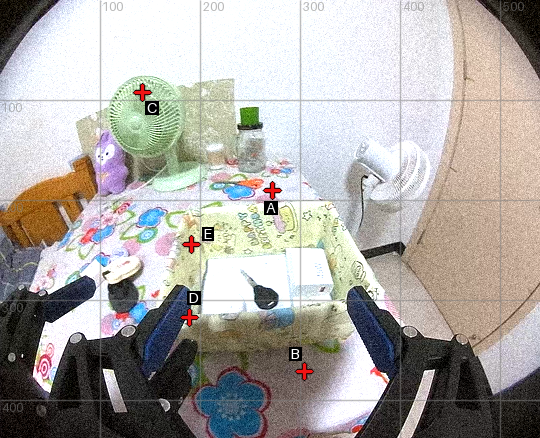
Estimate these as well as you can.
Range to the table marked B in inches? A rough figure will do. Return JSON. {"value_in": 8}
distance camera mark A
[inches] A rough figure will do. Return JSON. {"value_in": 19}
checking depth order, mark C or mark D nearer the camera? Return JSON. {"value": "mark D"}
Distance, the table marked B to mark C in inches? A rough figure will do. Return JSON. {"value_in": 22}
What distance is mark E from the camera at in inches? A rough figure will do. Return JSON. {"value_in": 10}
